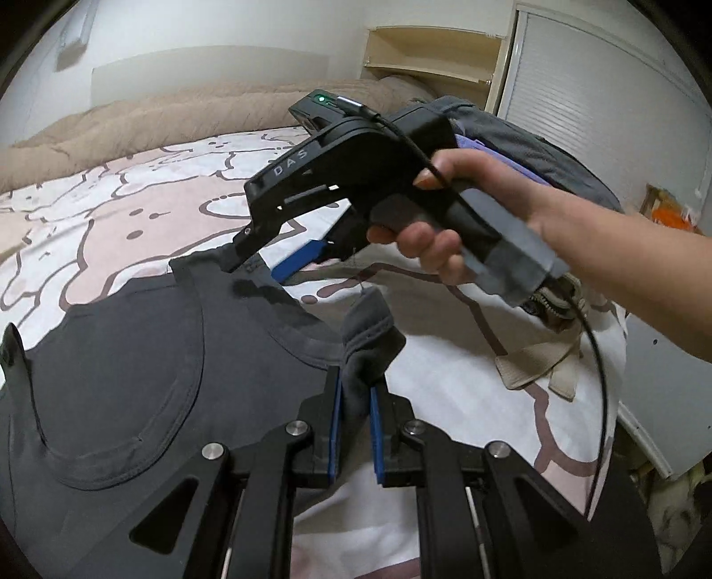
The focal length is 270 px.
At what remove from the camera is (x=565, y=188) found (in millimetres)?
173

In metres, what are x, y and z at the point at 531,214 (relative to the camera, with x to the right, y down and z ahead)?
(0.111, -0.056, 0.137)

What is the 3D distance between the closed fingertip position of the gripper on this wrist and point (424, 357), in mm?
79

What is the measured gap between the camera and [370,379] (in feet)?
0.363

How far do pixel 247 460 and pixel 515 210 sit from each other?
183 millimetres

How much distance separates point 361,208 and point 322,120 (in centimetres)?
7.2

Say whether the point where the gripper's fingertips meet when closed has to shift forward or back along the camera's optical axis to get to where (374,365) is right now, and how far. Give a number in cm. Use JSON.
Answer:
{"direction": "back", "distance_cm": 2.1}

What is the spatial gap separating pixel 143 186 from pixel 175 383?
0.466 metres

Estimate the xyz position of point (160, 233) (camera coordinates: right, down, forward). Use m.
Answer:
(-0.238, -0.087, 0.266)

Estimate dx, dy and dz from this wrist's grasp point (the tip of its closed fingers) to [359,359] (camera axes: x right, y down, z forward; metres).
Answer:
(0.003, -0.013, -0.022)

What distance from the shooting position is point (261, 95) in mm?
752

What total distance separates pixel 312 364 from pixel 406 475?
11.0 cm

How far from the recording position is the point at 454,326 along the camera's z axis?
0.713 feet

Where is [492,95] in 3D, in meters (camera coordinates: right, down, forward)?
(0.579, -0.864, 0.768)

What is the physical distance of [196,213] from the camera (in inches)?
12.38

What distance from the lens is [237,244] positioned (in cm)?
17.2

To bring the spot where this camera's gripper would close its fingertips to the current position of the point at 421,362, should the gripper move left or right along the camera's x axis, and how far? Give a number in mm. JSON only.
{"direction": "right", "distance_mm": 49}

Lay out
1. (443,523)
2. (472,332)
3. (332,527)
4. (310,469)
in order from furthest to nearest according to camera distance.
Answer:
(472,332)
(332,527)
(310,469)
(443,523)

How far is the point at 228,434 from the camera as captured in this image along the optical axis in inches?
4.91

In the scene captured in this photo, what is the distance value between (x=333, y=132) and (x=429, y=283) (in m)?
0.172

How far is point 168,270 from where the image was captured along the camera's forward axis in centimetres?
21.9

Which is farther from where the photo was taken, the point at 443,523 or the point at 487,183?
the point at 487,183

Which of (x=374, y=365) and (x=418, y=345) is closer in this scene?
(x=374, y=365)

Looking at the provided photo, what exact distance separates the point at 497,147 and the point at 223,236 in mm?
302

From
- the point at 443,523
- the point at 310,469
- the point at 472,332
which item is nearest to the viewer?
the point at 443,523

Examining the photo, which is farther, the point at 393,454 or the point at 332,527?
the point at 332,527

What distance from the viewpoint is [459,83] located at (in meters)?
0.948
